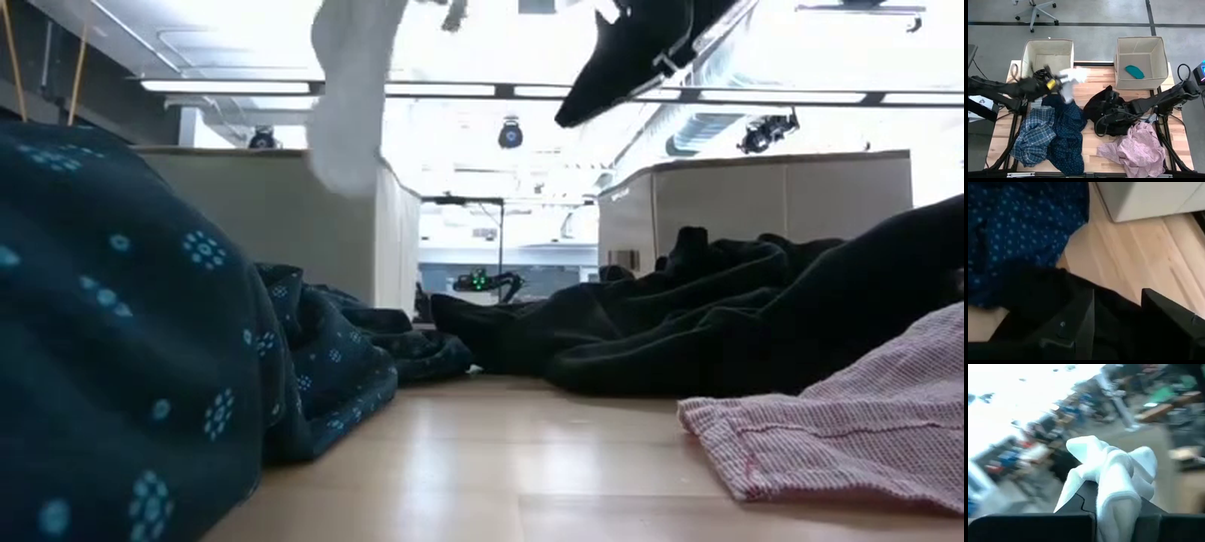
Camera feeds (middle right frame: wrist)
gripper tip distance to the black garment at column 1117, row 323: 16.6 centimetres
